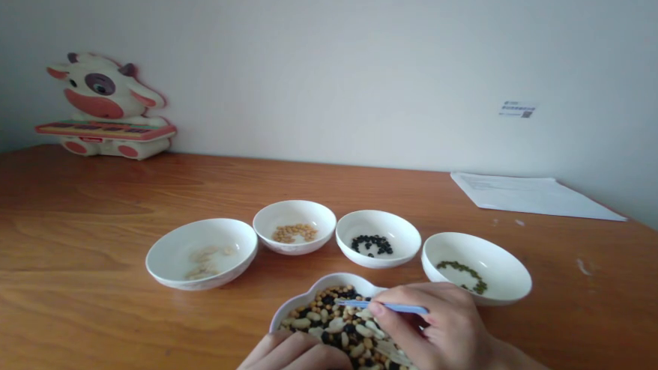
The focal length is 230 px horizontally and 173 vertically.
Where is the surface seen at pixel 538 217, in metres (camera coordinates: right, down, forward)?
(0.438, 0.090, 0.482)

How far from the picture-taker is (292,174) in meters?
0.60

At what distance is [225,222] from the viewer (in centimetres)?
33.0

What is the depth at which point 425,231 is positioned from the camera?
0.42 metres

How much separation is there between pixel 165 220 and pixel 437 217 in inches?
19.92

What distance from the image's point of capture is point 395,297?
198 millimetres

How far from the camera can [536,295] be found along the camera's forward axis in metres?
0.30

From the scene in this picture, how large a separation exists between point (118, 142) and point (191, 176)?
230 mm

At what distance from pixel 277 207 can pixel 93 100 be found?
580mm

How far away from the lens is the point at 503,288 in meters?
0.29

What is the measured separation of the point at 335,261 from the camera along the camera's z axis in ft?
1.16

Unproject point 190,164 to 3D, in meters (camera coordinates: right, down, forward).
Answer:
(-0.382, -0.074, 0.643)

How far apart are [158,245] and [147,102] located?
523 mm

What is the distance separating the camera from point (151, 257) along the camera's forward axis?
275mm

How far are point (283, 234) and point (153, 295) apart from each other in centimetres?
17.6

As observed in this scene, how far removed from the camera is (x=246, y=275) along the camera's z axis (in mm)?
318

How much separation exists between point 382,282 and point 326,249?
0.10 m

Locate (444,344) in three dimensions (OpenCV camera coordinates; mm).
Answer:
(85, 155, 176)
